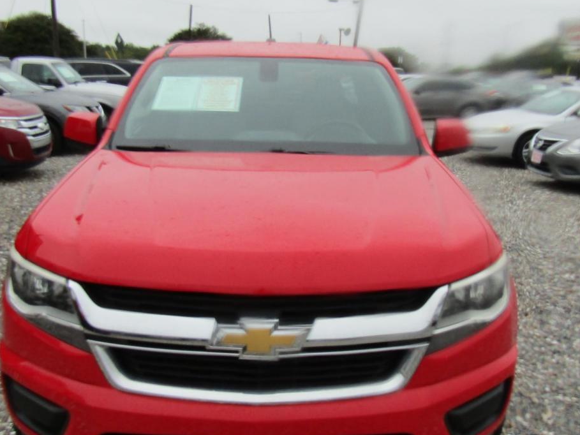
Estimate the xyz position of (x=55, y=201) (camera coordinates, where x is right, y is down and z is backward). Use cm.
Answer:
(-82, -6, -218)

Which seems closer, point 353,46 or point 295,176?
point 295,176

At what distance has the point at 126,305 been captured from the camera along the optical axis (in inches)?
68.5

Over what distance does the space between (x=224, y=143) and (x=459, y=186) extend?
1.02 m

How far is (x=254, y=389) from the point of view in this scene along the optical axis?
1711mm

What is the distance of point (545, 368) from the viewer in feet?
11.0

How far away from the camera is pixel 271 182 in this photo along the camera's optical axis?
2.27 metres

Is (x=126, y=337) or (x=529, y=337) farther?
(x=529, y=337)

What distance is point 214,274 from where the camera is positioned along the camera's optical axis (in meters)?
1.70

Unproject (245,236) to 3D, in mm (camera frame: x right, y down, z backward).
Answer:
(-130, 56, -1835)

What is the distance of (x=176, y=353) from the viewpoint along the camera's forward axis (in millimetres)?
1699

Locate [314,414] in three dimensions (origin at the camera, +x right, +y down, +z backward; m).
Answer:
(0.07, 0.54, -1.67)

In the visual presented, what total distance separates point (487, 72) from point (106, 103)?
9397 millimetres

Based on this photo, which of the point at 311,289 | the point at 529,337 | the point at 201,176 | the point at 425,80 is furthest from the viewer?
the point at 425,80

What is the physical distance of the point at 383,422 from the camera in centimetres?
170

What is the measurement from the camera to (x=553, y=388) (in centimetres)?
313

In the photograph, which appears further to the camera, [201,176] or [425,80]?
[425,80]

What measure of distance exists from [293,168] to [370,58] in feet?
4.28

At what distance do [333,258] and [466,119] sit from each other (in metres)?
11.2

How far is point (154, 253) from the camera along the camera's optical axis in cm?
176

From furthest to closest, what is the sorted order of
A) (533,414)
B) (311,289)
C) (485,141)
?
(485,141) → (533,414) → (311,289)

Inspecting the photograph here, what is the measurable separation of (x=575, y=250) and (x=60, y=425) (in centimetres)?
513

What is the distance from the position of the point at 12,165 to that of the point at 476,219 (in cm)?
715
